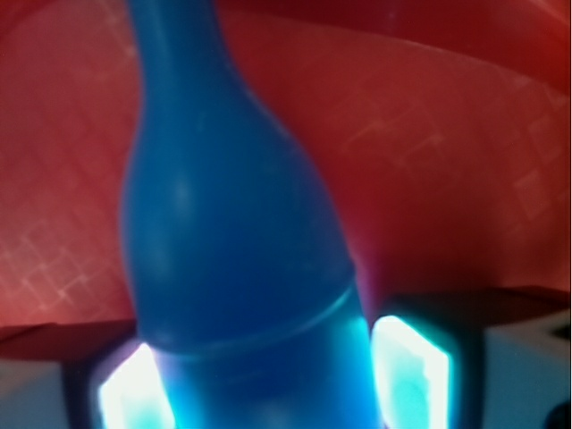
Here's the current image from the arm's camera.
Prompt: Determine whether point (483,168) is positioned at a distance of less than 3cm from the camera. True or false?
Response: false

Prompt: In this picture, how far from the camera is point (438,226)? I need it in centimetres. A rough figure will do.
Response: 6cm

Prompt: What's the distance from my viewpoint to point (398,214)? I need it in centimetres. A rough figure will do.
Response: 6cm

